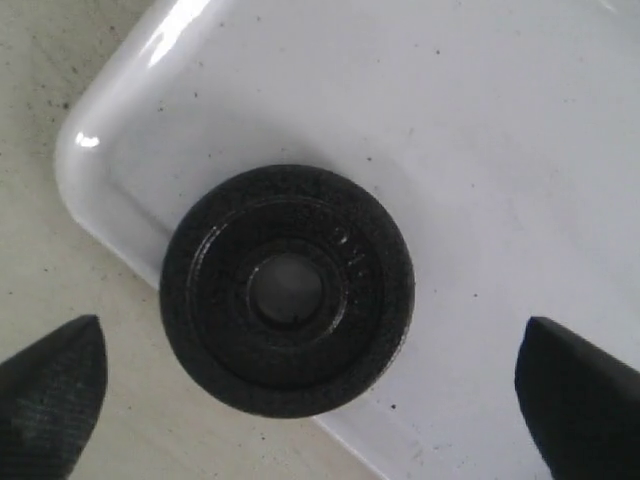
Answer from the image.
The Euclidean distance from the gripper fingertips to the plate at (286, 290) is 2.9 in.
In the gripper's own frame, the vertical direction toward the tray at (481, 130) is up.
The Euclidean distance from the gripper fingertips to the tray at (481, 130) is 4.5 in.
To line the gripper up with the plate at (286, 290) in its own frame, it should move 0.4 in left and 0.8 in down.
